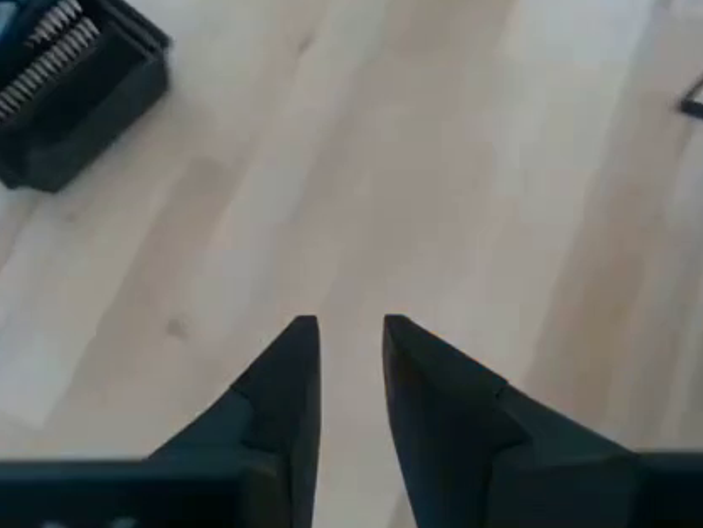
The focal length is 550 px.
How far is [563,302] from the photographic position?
37.5 centimetres

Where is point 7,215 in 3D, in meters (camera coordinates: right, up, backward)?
(-0.272, 0.039, -0.404)

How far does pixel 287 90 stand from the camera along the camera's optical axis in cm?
43.0

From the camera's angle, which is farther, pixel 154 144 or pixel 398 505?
pixel 154 144

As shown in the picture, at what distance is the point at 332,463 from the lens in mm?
347

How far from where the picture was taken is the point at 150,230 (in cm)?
39.7

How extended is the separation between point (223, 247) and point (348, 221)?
0.304ft

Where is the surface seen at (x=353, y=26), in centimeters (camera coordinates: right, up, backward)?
(0.1, 19.5, -44.5)

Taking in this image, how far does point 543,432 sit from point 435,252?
1.067 feet

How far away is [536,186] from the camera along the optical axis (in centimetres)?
40.0

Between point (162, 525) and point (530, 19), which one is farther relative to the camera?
point (530, 19)

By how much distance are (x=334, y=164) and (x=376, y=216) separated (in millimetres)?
53

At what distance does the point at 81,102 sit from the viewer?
432 mm

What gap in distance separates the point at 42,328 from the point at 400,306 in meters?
0.258

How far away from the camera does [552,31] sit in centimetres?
43.8

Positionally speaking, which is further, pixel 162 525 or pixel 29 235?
pixel 29 235

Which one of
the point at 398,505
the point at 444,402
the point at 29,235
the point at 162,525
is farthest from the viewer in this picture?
the point at 29,235

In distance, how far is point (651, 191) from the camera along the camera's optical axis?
396mm

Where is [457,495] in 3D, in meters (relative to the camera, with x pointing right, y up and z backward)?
(0.014, -0.031, -0.076)

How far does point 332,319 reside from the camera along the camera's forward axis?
375 mm

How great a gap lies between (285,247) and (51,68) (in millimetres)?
258

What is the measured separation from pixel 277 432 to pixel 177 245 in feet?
1.164

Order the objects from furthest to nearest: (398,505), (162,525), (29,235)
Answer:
1. (29,235)
2. (398,505)
3. (162,525)
